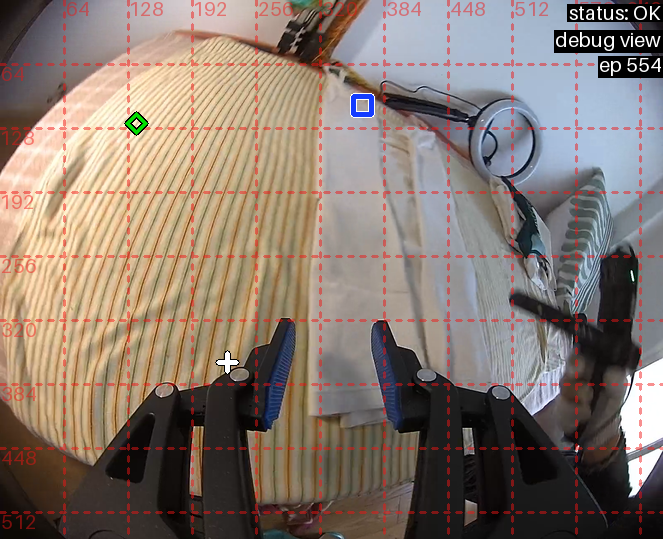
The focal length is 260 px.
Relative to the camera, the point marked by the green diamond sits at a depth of 164 mm.
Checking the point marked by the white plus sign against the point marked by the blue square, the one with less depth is the point marked by the white plus sign.
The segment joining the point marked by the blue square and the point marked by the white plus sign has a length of 372 mm.
